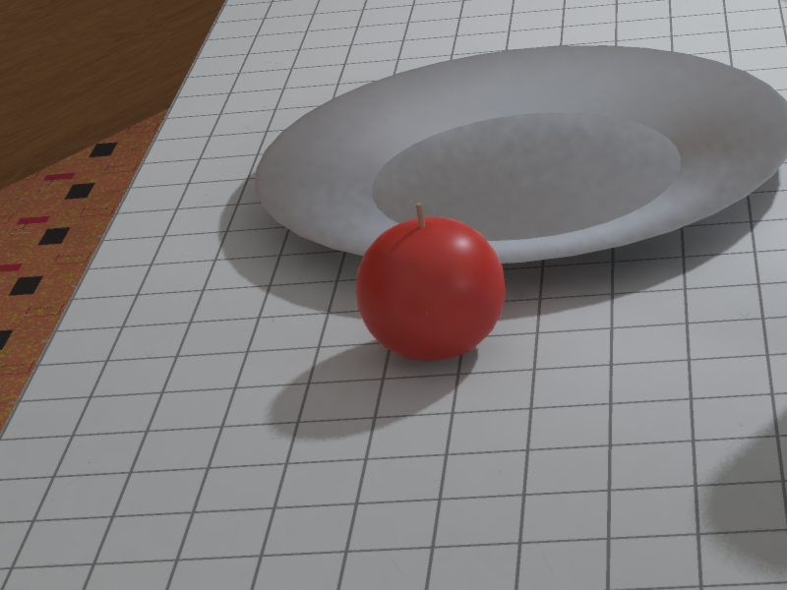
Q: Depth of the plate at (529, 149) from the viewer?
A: Around 102.5cm.
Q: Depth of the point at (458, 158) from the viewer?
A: Around 102.6cm.
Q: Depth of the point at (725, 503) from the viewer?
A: Around 72.9cm.
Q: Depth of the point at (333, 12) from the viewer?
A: Around 126.6cm.
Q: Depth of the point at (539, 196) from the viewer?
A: Around 97.4cm.
